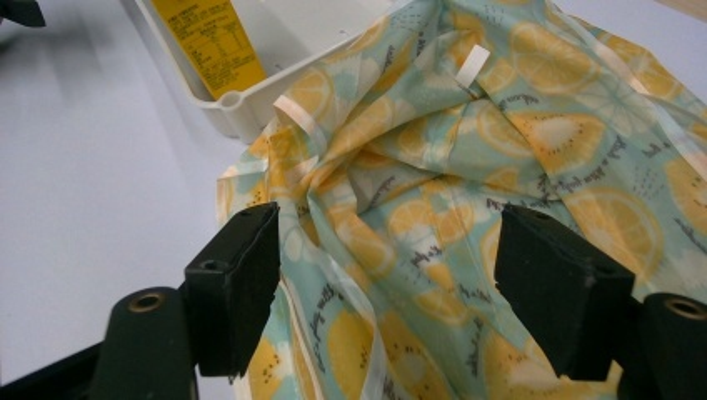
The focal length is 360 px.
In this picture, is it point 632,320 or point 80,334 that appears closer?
point 632,320

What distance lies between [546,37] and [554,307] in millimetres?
175

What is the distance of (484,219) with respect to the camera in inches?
7.99

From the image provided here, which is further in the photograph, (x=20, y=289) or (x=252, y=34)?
(x=252, y=34)

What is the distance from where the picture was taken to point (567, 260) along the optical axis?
0.071 meters

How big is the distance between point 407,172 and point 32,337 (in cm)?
23.9

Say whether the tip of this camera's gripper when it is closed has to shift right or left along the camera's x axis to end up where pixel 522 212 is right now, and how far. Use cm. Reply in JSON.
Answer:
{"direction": "right", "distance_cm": 3.4}

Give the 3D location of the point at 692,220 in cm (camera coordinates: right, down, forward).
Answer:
(15.2, 0.9, 16.1)

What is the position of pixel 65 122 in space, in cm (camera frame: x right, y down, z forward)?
(-24.8, -6.7, 31.0)

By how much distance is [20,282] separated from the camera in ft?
0.758

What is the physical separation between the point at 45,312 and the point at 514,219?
0.266 meters

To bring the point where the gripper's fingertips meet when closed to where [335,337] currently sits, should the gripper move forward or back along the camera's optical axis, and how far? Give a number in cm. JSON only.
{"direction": "forward", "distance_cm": 2.0}

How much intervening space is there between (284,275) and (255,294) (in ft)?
0.262

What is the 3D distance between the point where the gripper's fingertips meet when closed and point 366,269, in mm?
53

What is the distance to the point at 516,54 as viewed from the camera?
0.675 ft

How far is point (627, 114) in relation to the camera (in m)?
0.189

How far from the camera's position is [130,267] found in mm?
224

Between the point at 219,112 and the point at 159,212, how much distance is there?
0.258 feet

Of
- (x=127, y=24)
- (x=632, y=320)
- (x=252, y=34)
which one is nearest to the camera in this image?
(x=632, y=320)

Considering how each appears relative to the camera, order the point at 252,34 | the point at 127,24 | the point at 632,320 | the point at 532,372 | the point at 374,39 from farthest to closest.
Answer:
the point at 127,24, the point at 252,34, the point at 374,39, the point at 532,372, the point at 632,320

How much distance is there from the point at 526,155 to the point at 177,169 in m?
0.229

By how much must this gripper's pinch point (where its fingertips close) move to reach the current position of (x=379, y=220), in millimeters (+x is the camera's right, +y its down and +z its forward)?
(6, 6, 98)

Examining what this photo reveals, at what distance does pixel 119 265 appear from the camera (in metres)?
0.226

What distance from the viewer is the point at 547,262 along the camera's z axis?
77mm

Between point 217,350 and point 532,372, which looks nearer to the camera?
point 217,350

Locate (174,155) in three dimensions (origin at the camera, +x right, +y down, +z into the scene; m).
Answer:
(-0.133, -0.033, 0.268)

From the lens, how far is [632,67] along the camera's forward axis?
0.202 metres
